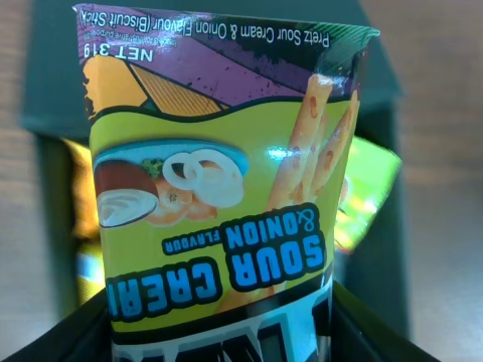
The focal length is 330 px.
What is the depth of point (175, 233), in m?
0.065
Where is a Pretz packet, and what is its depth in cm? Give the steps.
Position in the image: (222, 102)
Opposite edges: (94, 181), (337, 200)
Apparent span = sqrt((337 - 94)^2 + (200 - 181)^2) = 244 px
True span ≈ 5.2 cm
Distance = focal length * true span / apparent span = 330 * 5.2 / 244 = 7.0 cm
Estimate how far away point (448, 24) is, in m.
0.276
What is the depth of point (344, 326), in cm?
7.2
